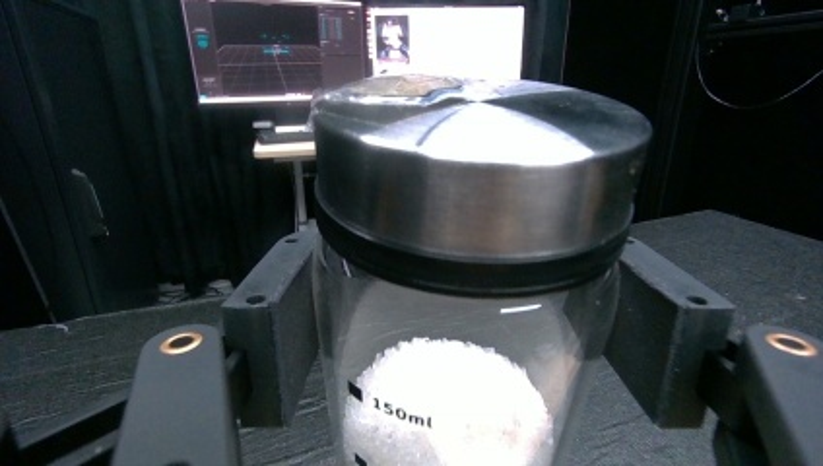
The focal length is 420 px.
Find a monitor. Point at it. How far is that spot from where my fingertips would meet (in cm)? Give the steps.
Where the fingertips would meet: pixel (447, 261), depth ≈ 11.4 cm
Monitor: pixel (276, 49), depth ≈ 184.2 cm
Ahead = object depth - fingertip depth = 184.2 - 11.4 = 172.8 cm
Right of the fingertips ≈ -60.1 cm
Down from the fingertips ≈ -81.6 cm
Straight-line distance = √(ahead² + right² + down²) = √(172.8² + (-60.1)² + (-81.6)²) = 200.3 cm
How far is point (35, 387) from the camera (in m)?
0.181
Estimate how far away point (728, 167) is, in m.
1.077
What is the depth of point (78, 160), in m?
1.413
